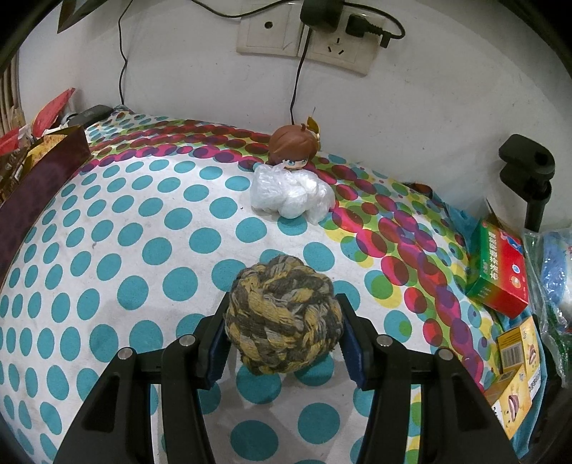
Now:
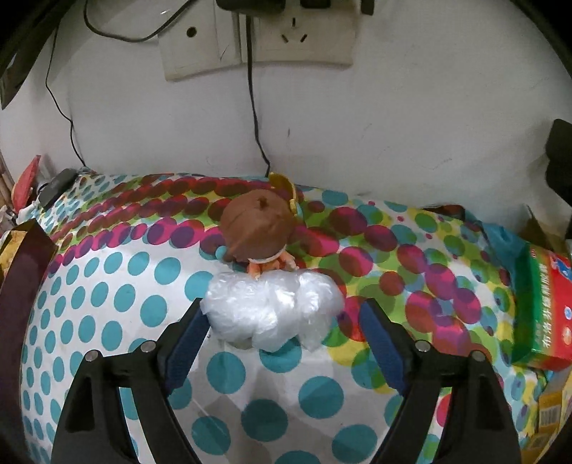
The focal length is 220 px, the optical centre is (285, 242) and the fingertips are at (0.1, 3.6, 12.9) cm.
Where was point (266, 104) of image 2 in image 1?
[304, 86]
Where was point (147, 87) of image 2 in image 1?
[216, 52]
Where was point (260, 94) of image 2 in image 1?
[302, 79]
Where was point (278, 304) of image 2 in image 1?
[305, 185]
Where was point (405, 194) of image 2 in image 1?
[387, 170]
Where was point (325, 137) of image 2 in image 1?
[338, 118]
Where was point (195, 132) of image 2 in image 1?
[245, 94]
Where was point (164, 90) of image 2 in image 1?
[231, 57]
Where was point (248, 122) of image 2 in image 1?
[289, 95]
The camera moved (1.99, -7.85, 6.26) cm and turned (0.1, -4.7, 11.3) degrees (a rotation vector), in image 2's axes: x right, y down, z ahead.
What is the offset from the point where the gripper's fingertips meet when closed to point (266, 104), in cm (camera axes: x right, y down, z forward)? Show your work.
Same point in image 1: (304, 86)
Lens distortion: noticeable, but triangulation still works here
With the camera's turn undone = (304, 86) rotated by (-0.1, 4.7, -11.3) degrees = (291, 83)
Disparity in x = 291 - 266 = 25 px
Pixels from centre = 291 - 285 = 6 px
Depth = (focal length * move right - pixels from centre * move ahead) / disparity = (220 * 1.99 - 6 * 6.26) / 25 = (437.8 - 37.56) / 25 = 400.24 / 25 = 16.0 cm
Right of the camera ≈ -1.6 cm
Down from the camera ≈ -11.8 cm
From the fingertips = (right, down, depth) - fingertips = (-1.6, -11.8, 16.0) - (0.1, 3.6, 12.9) = (-1.7, -15.4, 3.1) cm
Between the fingers? no
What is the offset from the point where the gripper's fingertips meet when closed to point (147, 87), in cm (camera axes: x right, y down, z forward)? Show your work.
Same point in image 1: (216, 52)
Lens distortion: too large to triangulate
Estimated depth ≈ 15.7 cm
Right of the camera ≈ -14.8 cm
Down from the camera ≈ -16.6 cm
From the fingertips = (right, down, depth) - fingertips = (-14.8, -16.6, 15.7) - (0.1, 3.6, 12.9) = (-14.9, -20.2, 2.8) cm
Between the fingers? no
